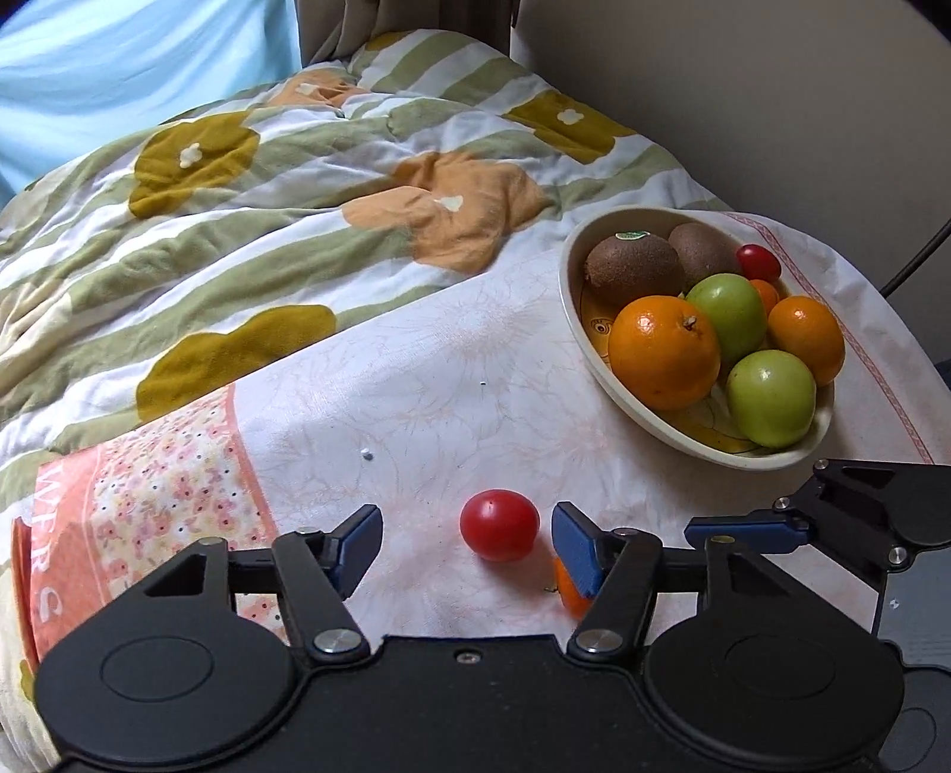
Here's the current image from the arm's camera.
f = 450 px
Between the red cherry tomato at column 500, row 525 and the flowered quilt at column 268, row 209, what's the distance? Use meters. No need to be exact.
about 0.59 m
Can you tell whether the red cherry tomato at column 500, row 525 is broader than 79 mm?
no
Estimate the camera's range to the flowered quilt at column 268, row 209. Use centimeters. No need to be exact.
about 55 cm
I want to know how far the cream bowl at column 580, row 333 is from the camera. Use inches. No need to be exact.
about 8 in
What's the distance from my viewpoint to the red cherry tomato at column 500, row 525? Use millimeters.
about 178 mm
